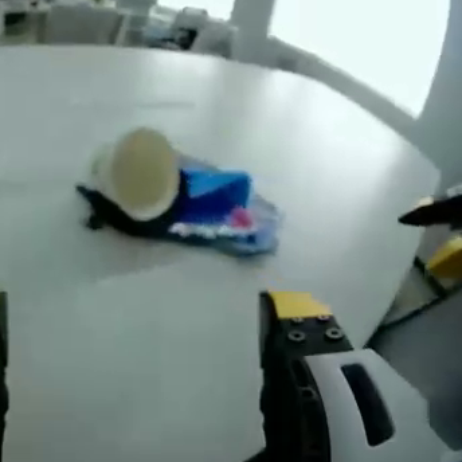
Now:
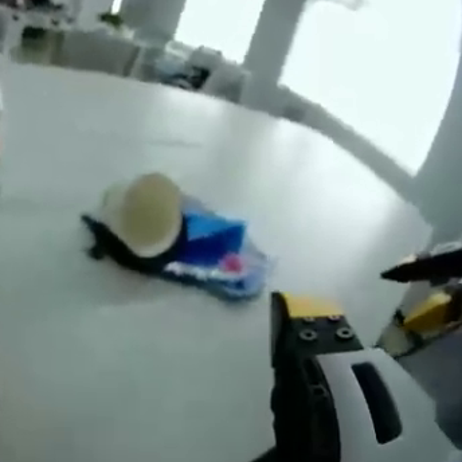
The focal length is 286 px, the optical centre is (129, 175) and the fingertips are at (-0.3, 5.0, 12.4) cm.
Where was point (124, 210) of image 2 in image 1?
[115, 173]
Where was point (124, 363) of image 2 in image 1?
[133, 338]
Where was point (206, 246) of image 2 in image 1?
[209, 202]
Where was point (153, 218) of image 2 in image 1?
[148, 178]
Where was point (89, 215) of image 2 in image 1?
[83, 185]
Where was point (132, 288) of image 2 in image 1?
[133, 255]
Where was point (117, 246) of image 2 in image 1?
[115, 213]
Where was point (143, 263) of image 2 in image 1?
[143, 227]
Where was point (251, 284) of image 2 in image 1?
[263, 238]
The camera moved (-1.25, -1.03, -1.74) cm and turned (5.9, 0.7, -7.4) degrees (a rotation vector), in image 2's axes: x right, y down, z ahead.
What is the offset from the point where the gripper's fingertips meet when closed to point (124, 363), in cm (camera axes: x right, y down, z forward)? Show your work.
Match in image 1: (133, 338)
Lens distortion: large, but it mostly cancels out here
Without the rotation = (133, 338) rotated by (-5.9, -0.7, 7.4) degrees = (105, 378)
Parallax in x = 105 - 124 = -19 px
Pixels from centre = 105 - 129 = -24 px
Depth = (focal length * move right - pixels from centre * move ahead) / parallax = (286 * (-1.25) - (-24) * (-1.74)) / (-19) = (-357.5 - 41.76) / (-19) = -399.26 / (-19) = 21.0 cm
Right of the camera ≈ -0.4 cm
Down from the camera ≈ 16.3 cm
Offset = (right, down, depth) - fingertips = (-0.4, 16.3, 21.0) - (-0.3, 5.0, 12.4) = (-0.1, 11.3, 8.6) cm
Is that point where the fingertips would close? no
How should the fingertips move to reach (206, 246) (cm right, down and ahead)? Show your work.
Match in image 1: (209, 202)
Lens distortion: small
Without the rotation = (209, 202) rotated by (-5.9, -0.7, 7.4) degrees = (200, 242)
Parallax in x = 200 - 206 = -6 px, too small to triangulate
Estimated depth ≈ 32.3 cm
Right of the camera ≈ 9.1 cm
Down from the camera ≈ 8.4 cm
Offset = (right, down, depth) - fingertips = (9.1, 8.4, 32.3) - (-0.3, 5.0, 12.4) = (9.4, 3.4, 19.9) cm
Is that point where the fingertips would close? no
